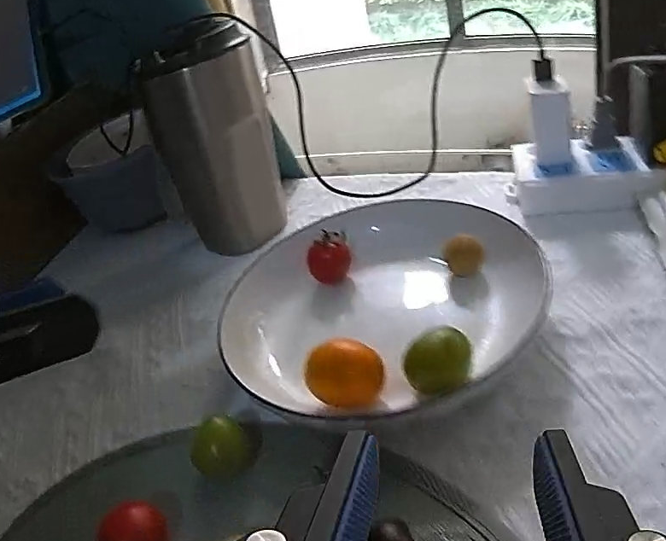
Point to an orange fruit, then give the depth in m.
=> column 345, row 374, 0.228 m
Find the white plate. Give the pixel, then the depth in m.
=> column 505, row 244, 0.288 m
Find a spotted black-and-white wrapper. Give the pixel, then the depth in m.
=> I can't answer that: there isn't a spotted black-and-white wrapper in the photo.
